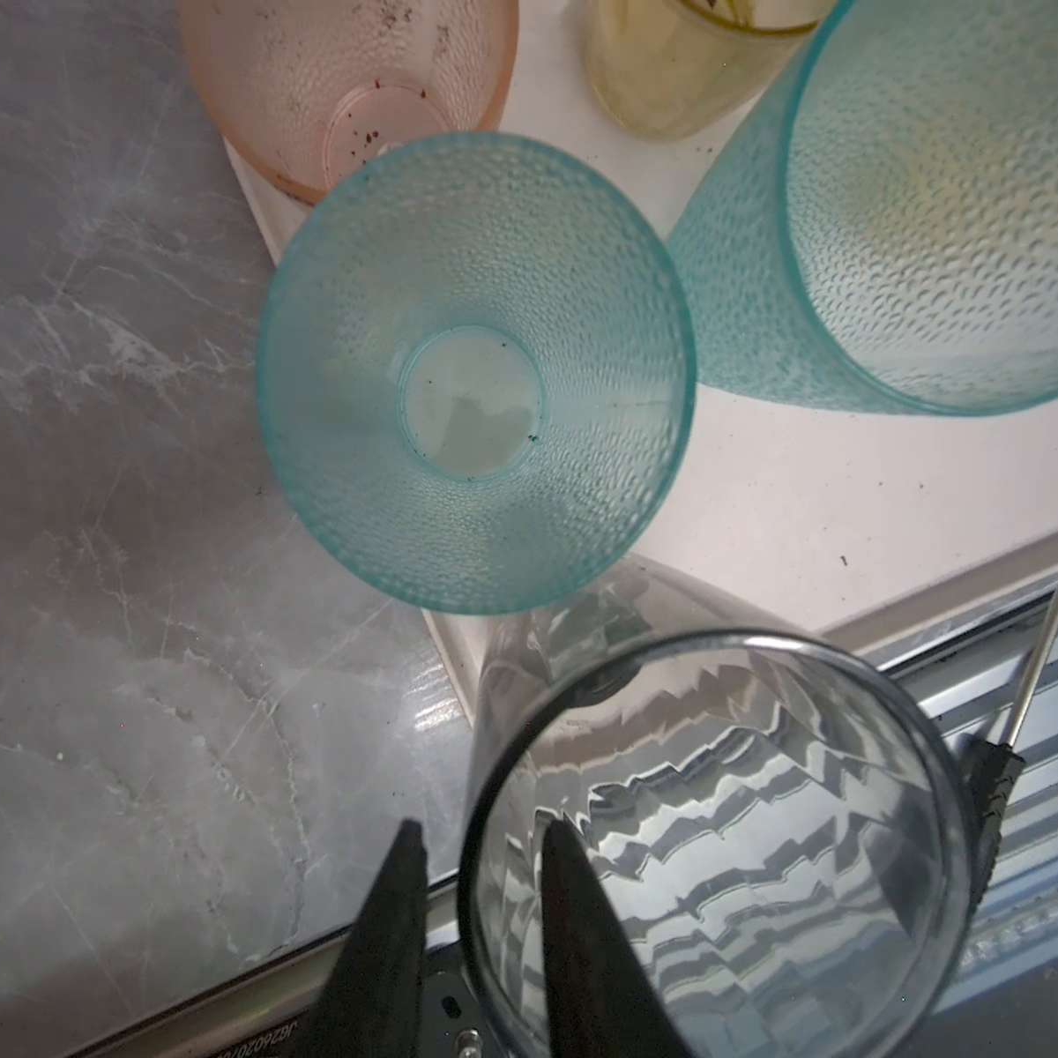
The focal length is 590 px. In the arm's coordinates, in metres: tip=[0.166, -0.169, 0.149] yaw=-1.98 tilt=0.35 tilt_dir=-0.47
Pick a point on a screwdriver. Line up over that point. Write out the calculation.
Screwdriver: pixel (1017, 733)
Spot straight below the gripper: (481, 861)
Gap right in the image ≈ 0.223 m
Gap up in the image ≈ -0.049 m (measured parallel to the ground, though from here the point appears above the landing spot)
Image right, in the arm's axes = (cos(yaw), sin(yaw)) = (cos(-1.98), sin(-1.98)) = (-0.398, -0.917)
Image up, in the arm's axes = (-sin(yaw), cos(yaw)) = (0.917, -0.398)
Move = gap right × image right + gap up × image up = 0.223 × (-0.398, -0.917) + (-0.049) × (0.917, -0.398) = (-0.134, -0.185) m
Target = tip + move = (0.166, -0.169) + (-0.134, -0.185) = (0.032, -0.354) m
Distance to move = √((-0.134)² + (-0.185)²) = 0.228 m
Lined up before moving (within 0.02 m)? 0.228 ≥ 0.02, so no
